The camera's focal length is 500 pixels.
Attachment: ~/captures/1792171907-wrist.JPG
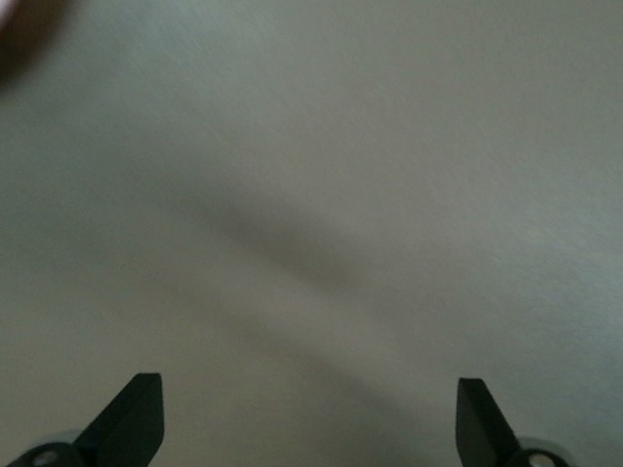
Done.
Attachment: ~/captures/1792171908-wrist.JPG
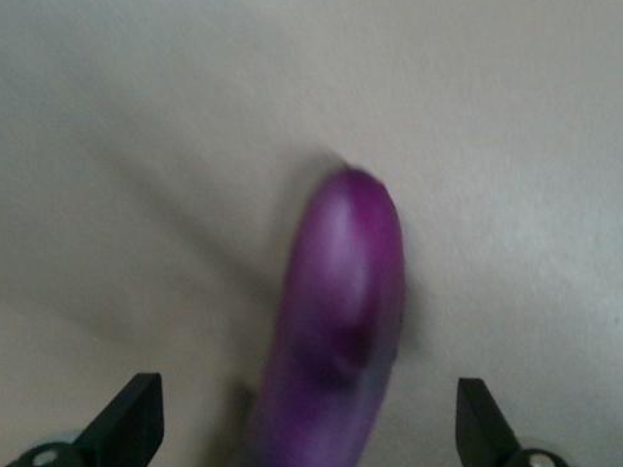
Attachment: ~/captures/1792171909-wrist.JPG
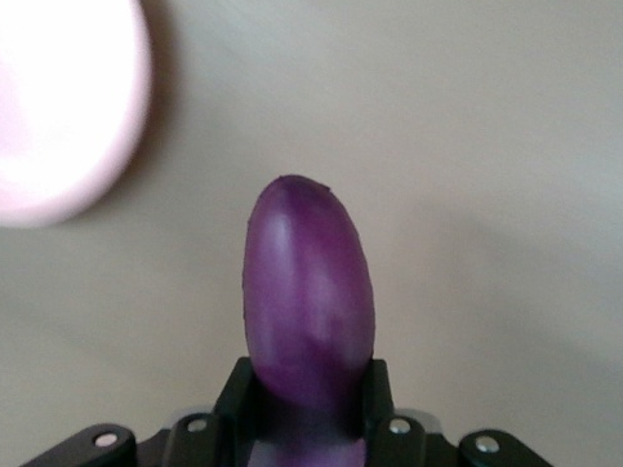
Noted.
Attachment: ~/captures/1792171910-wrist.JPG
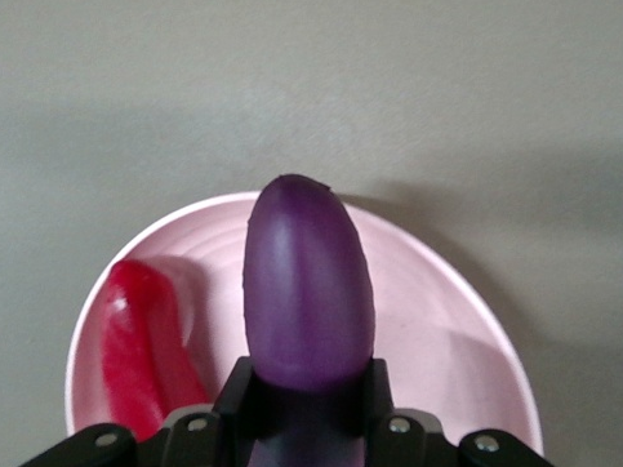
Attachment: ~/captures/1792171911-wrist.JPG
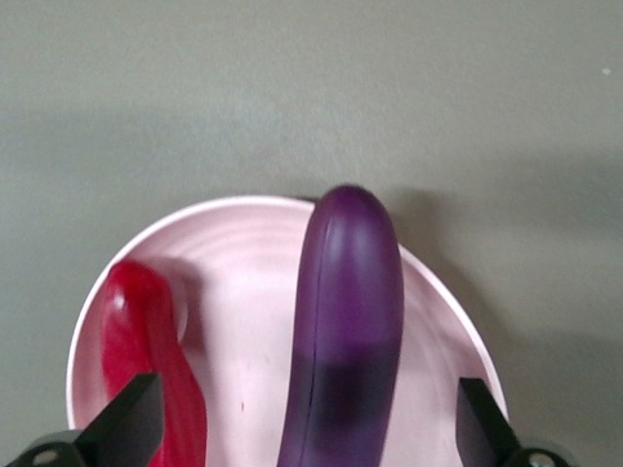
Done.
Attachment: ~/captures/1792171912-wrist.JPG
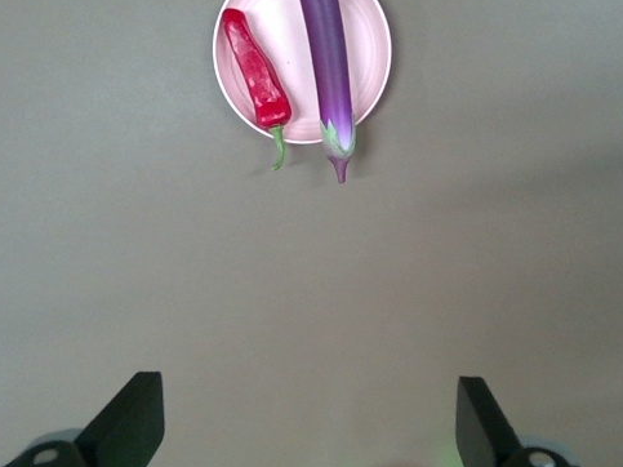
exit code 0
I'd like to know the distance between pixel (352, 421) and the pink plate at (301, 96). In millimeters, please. 444
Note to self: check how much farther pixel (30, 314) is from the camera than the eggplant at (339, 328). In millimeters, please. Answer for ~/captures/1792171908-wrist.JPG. 44
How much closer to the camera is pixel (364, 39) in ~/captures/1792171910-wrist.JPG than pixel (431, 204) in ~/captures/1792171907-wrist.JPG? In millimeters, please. 50
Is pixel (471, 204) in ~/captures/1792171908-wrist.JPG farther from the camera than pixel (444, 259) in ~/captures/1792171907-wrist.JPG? No
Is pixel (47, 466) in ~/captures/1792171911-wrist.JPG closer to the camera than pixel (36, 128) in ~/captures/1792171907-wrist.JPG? Yes
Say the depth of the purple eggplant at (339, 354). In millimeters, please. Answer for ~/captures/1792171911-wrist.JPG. 158
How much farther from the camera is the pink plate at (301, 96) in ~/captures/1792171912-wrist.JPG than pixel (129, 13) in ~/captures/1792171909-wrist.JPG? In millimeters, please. 297
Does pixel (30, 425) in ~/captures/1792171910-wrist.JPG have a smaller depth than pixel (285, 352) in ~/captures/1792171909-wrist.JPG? No
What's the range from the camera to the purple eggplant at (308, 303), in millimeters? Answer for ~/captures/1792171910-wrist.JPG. 127
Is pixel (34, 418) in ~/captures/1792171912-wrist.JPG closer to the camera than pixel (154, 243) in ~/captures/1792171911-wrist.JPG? No
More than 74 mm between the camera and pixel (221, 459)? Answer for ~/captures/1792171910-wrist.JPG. Yes
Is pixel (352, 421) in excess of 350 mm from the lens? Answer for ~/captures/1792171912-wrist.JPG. Yes
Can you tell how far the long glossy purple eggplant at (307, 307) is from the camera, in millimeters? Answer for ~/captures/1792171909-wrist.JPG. 126
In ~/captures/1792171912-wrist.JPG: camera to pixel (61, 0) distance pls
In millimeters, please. 585
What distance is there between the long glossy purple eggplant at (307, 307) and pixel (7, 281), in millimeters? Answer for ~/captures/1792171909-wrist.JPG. 317
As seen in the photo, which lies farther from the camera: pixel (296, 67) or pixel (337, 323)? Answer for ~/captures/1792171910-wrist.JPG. pixel (296, 67)
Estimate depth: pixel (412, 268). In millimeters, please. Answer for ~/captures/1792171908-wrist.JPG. 178
